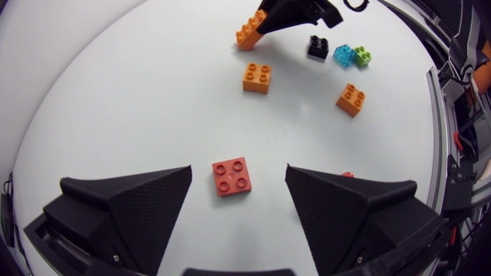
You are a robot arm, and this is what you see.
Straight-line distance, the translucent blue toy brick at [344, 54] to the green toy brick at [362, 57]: 3.9 centimeters.
